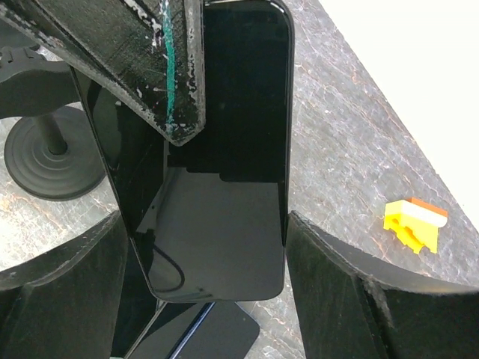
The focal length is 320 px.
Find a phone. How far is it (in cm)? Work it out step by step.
Location: (200, 191)
Opposite edges: (101, 151), (289, 151)
Span in pixels = 289 − 101 = 188 px
Physical span ≈ 6.7 cm
Distance = focal length × physical span ÷ span in pixels = 320 × 6.7 ÷ 188 = 11.4 cm
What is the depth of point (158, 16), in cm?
8.1
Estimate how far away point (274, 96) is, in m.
0.10
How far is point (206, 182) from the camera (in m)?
0.12
